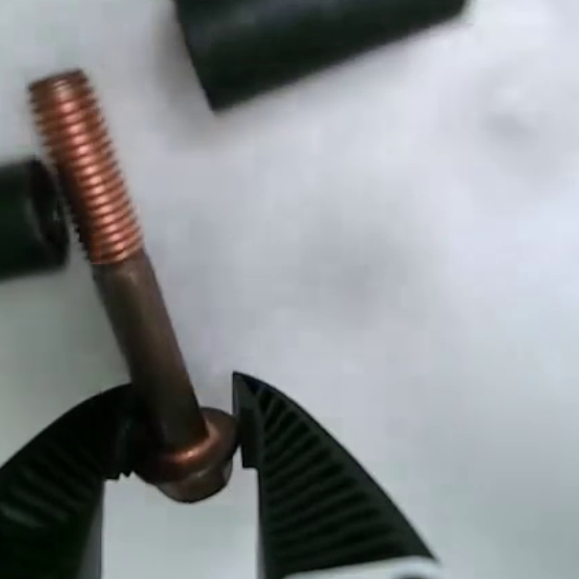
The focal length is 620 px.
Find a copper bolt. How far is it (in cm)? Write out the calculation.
Pixel: (122, 267)
Edge pixels: (77, 69), (200, 500)
Apparent size = √((200 − 77)² + (500 − 69)²) = 448 px
True size ≈ 7.9 cm
Depth = focal length × true size / apparent size = 620 × 7.9 / 448 = 10.9 cm
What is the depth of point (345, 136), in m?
0.10
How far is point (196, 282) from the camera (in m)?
0.12
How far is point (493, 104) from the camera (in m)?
0.10
